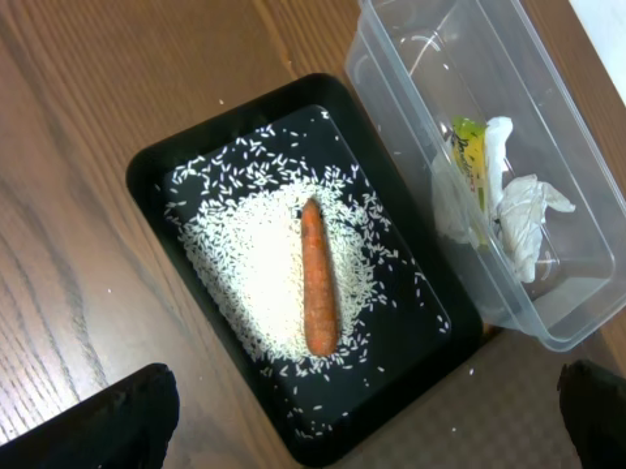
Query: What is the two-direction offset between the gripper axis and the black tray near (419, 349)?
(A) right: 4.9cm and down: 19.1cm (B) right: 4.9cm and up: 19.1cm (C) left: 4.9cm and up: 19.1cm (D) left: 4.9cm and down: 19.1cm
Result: (A)
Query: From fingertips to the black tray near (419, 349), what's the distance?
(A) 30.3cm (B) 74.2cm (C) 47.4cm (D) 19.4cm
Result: (A)
